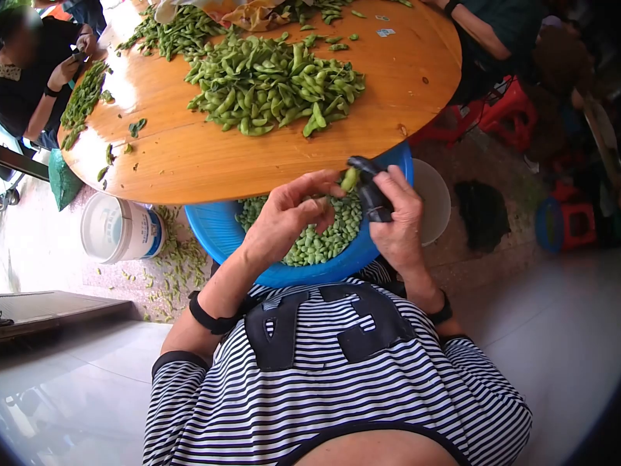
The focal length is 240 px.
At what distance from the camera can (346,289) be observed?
307 millimetres

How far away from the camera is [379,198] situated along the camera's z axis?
0.266 meters

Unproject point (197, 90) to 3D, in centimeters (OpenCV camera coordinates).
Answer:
(-19.9, -25.2, 33.2)

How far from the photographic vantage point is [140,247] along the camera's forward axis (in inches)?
31.69

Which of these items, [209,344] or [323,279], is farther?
[323,279]

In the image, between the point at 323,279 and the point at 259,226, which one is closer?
the point at 259,226

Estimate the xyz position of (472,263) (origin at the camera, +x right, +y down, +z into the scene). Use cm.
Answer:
(89.1, 18.0, 108.0)

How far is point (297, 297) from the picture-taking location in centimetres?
29.8

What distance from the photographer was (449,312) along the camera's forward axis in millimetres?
304

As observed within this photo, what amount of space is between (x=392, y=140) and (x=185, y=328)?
415 millimetres

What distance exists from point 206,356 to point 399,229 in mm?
306

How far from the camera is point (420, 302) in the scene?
0.956ft

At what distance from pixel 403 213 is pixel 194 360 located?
32.5 cm

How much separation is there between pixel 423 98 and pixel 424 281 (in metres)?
0.315

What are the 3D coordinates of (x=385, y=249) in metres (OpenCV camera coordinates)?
(0.086, 0.019, 0.262)

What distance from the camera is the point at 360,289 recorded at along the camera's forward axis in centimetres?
30.5

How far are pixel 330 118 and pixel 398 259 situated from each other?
0.222 m

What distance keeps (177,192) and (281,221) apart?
0.609 ft

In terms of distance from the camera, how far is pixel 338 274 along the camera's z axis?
356 mm

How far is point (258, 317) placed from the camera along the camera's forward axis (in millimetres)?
251
